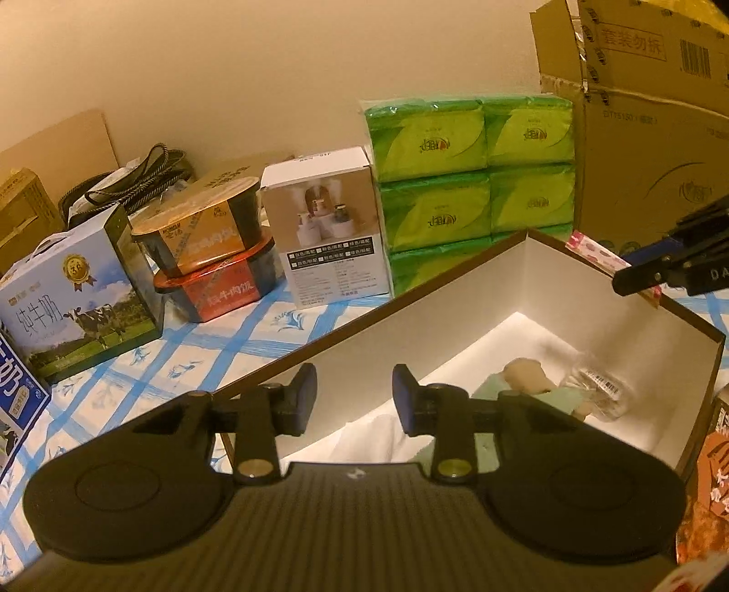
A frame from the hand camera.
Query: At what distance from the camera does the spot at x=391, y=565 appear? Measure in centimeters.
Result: 3.7 centimeters
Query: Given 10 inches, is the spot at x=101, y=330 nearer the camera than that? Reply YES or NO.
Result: NO
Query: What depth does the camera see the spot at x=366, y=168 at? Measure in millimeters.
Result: 369 millimeters
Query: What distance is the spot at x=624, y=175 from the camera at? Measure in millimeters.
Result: 314 millimeters
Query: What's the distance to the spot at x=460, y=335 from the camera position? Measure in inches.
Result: 13.3 inches
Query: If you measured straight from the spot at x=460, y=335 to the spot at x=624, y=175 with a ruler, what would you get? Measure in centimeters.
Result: 30.5 centimeters
